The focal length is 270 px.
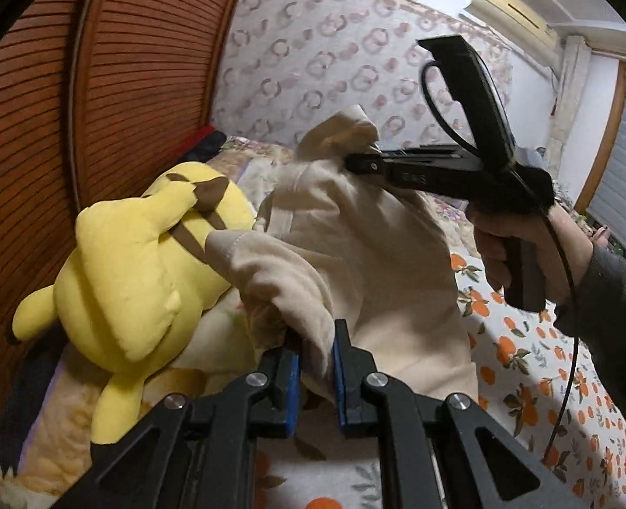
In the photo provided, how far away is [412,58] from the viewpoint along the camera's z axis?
59.00 inches

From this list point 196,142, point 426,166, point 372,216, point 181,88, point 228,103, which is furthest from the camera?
point 228,103

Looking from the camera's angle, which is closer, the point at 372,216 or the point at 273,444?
the point at 273,444

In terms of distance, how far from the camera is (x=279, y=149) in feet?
4.16

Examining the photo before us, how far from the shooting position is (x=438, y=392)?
0.440 feet

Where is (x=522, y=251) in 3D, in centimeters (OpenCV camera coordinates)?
(15.7, -0.3, 15.7)

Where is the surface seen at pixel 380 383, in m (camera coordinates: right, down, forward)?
(0.020, 0.040, 0.074)

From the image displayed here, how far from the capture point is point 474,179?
140mm

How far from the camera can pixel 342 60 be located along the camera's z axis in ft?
5.12

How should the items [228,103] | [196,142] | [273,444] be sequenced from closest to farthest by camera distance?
1. [273,444]
2. [196,142]
3. [228,103]

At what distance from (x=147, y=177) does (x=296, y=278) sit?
2.672ft

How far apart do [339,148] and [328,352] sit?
0.18m

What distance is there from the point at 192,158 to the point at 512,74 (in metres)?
2.43

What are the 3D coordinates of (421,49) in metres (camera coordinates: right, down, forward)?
(0.795, -1.525, 1.443)

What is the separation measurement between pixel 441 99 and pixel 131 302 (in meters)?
2.22

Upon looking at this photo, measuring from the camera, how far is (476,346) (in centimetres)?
21.3

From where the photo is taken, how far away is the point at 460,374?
0.14 m

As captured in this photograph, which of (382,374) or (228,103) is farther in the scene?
(228,103)

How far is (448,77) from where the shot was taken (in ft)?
0.40

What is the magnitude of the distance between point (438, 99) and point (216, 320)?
6.914ft

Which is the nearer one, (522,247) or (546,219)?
(546,219)

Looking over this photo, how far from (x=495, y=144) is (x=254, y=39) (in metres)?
2.08

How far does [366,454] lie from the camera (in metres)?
0.12
